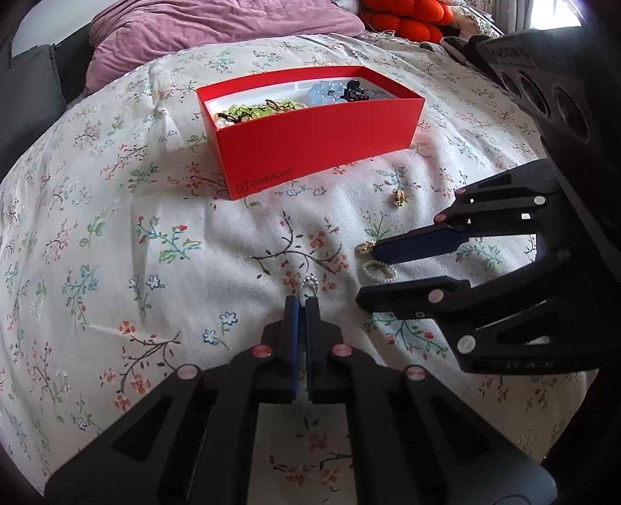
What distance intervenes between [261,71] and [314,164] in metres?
0.235

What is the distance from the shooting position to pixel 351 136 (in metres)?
0.163

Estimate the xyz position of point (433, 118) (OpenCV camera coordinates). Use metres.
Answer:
(0.170, -0.161, 0.239)

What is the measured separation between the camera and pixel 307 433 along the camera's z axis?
8.1 centimetres

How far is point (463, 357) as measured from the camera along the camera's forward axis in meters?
0.061

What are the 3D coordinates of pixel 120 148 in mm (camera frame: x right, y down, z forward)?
(-197, -105, 192)

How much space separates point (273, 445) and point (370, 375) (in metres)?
0.059

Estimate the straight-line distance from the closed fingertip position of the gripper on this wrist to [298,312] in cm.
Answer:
2.4

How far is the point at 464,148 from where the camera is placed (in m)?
0.208

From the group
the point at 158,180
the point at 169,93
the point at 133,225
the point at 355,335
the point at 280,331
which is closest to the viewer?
the point at 280,331

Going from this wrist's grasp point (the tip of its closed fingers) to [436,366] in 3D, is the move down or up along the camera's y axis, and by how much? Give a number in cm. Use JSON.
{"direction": "down", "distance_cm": 2.9}

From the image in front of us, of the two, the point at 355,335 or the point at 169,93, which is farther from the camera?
the point at 169,93

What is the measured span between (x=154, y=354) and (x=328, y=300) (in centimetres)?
9.7

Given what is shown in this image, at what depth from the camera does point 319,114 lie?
0.446 ft

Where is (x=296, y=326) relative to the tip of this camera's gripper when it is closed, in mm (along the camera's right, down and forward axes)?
(-1, -1, -36)

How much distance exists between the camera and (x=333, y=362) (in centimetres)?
7.4

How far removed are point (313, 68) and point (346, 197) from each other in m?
0.144

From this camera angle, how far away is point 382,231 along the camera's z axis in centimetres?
14.7

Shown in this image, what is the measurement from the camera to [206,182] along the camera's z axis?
166mm

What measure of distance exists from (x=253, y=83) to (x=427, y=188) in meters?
0.175

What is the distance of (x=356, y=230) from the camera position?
145mm

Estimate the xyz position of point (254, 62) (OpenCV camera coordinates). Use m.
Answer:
(-0.072, -0.284, 0.289)

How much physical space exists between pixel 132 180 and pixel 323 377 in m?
0.206

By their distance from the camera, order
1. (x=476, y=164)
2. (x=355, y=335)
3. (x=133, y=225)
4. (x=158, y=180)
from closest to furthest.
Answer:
(x=355, y=335) → (x=133, y=225) → (x=158, y=180) → (x=476, y=164)

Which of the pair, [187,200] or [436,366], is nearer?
[436,366]

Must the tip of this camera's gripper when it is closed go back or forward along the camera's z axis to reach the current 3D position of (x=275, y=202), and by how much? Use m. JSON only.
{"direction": "forward", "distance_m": 0.026}
